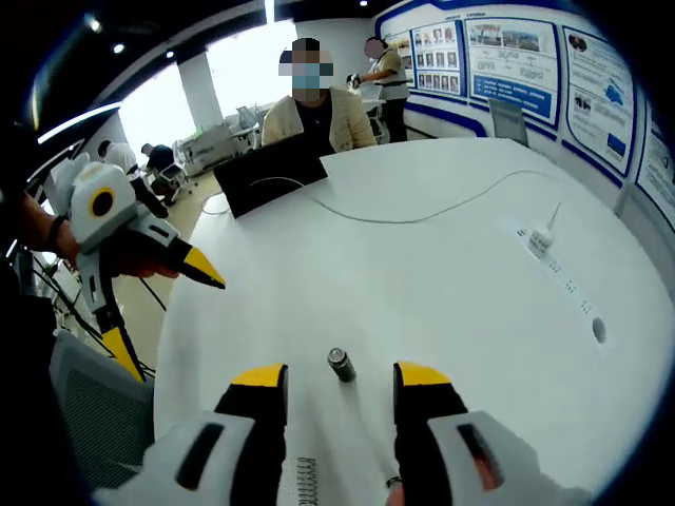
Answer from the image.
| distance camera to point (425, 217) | 0.332 meters. |
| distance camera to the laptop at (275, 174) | 0.428 meters. |
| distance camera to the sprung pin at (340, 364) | 0.147 meters. |
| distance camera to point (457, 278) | 0.244 meters. |
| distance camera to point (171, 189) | 2.787 meters. |
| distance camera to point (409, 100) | 2.837 meters. |
